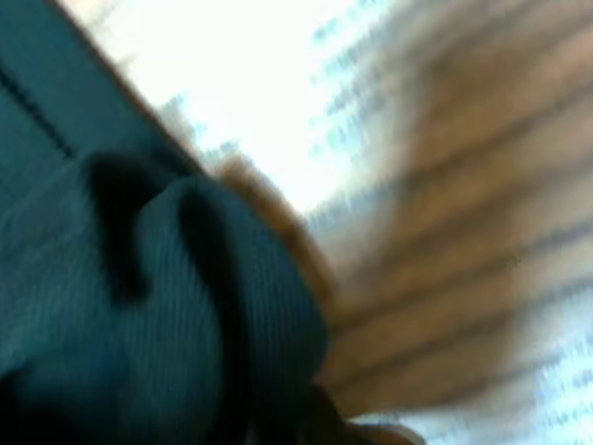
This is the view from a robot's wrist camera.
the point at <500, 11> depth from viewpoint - 7.9 cm.
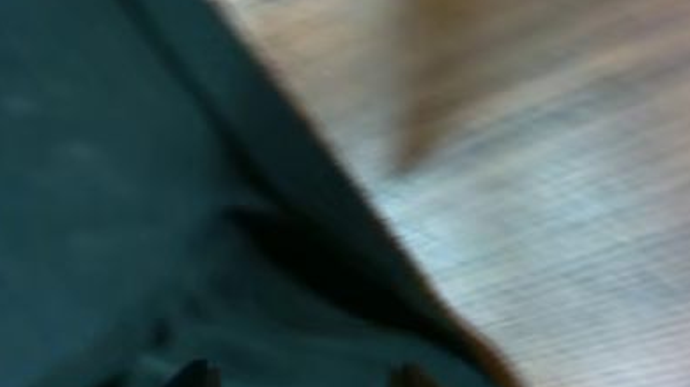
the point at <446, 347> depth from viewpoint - 14.0 cm.
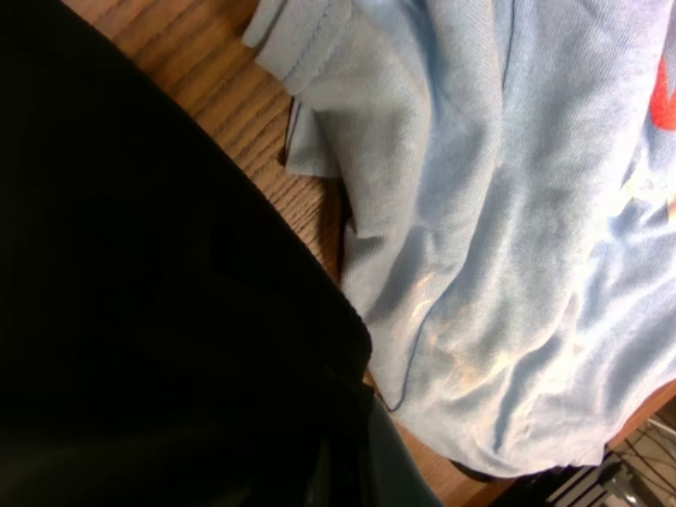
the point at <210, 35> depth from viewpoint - 12.6 cm.
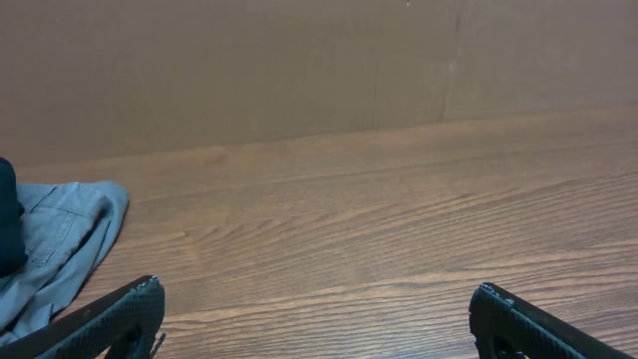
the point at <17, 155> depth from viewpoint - 54.9 cm.
